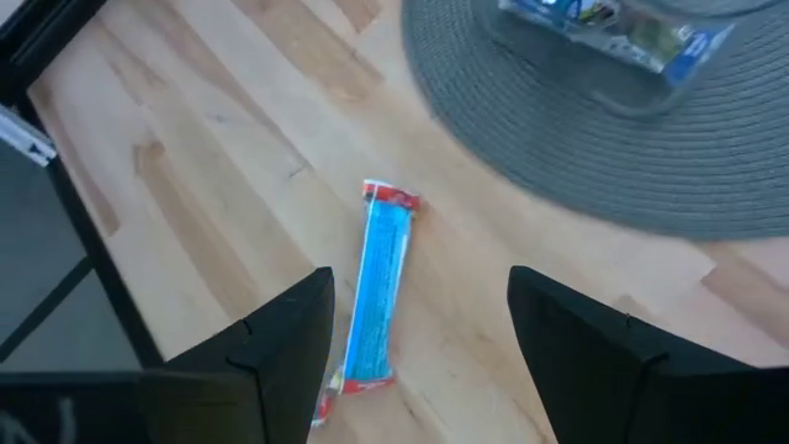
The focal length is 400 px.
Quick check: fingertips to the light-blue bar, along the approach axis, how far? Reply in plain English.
That'd be 11.7 cm.
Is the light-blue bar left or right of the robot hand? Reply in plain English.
Easy: left.
